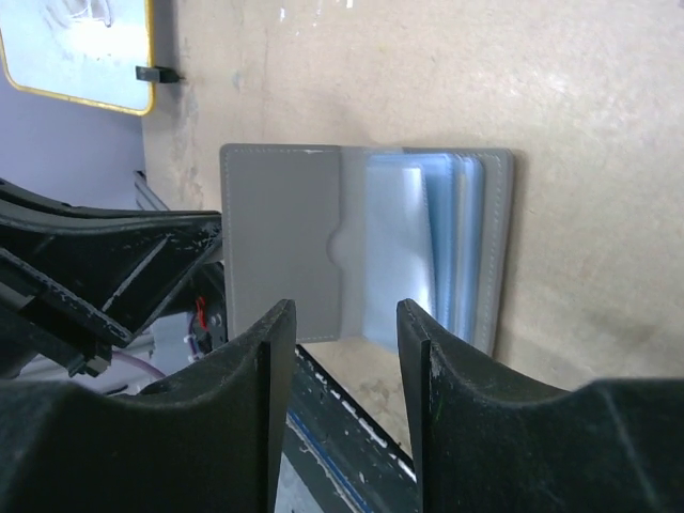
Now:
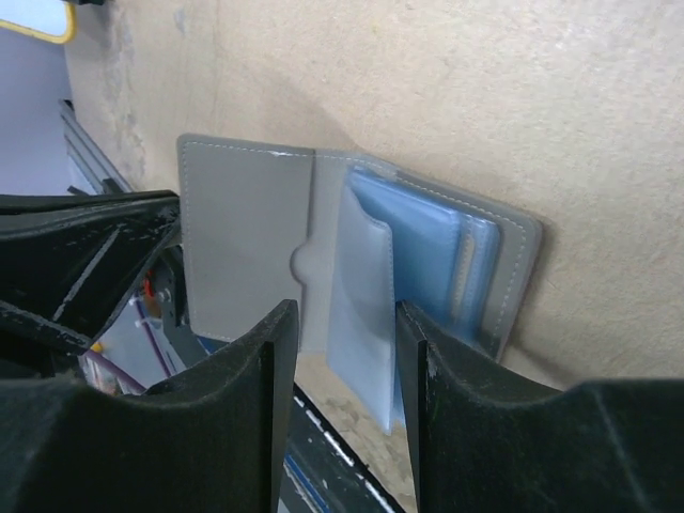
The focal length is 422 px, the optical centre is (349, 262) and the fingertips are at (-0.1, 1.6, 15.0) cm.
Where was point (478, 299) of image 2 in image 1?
[472, 233]
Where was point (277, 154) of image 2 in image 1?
[308, 151]
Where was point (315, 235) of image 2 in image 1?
[347, 220]
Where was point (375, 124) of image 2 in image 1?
[386, 120]
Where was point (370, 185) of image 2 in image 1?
[383, 163]
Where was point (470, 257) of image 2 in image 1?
[464, 193]
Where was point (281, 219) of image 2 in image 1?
[315, 203]
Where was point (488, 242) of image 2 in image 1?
[476, 175]
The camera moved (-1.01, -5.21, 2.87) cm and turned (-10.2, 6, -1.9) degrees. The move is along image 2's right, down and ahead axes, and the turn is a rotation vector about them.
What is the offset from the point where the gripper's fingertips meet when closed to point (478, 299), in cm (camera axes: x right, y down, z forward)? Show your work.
In image 1: (472, 233)
Lens distortion: small
Corrected for the turn = (472, 233) rotated by (10.2, -6, 1.9) degrees = (430, 161)
Shift in y = 161 - 299 = -138 px
Pixels from centre = 161 - 262 = -101 px
Depth = (focal length * move down - pixels from centre * move ahead) / shift = (422 * (-5.21) - (-101) * 2.87) / (-138) = (-2198.62 - (-289.87)) / (-138) = -1908.75 / (-138) = 13.8 cm
Right of the camera = (x - centre x) * depth / focal length = (478 - 349) * 13.8 / 422 = 4.2 cm
Down from the camera = (y - centre y) * depth / focal length = (299 - 262) * 13.8 / 422 = 1.2 cm
Offset = (right, down, depth) - fingertips = (4.2, 1.2, 13.8) - (-0.1, 1.6, 15.0) = (4.3, -0.4, -1.2) cm
Would the fingertips close on that exact spot? maybe
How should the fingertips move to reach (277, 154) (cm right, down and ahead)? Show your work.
In image 1: (308, 151)
Lens distortion: small
Corrected for the turn = (308, 151) rotated by (10.2, -6, 1.9) degrees = (264, 61)
Shift in y = 61 - 154 = -93 px
Pixels from centre = 61 - 262 = -201 px
Depth = (focal length * move down - pixels from centre * move ahead) / shift = (422 * (-5.21) - (-201) * 2.87) / (-93) = (-2198.62 - (-576.87)) / (-93) = -1621.75 / (-93) = 17.4 cm
Right of the camera = (x - centre x) * depth / focal length = (277 - 349) * 17.4 / 422 = -3.0 cm
Down from the camera = (y - centre y) * depth / focal length = (154 - 262) * 17.4 / 422 = -4.5 cm
Offset = (right, down, depth) - fingertips = (-3.0, -4.5, 17.4) - (-0.1, 1.6, 15.0) = (-2.9, -6.1, 2.4) cm
Would the fingertips close on that exact spot? no
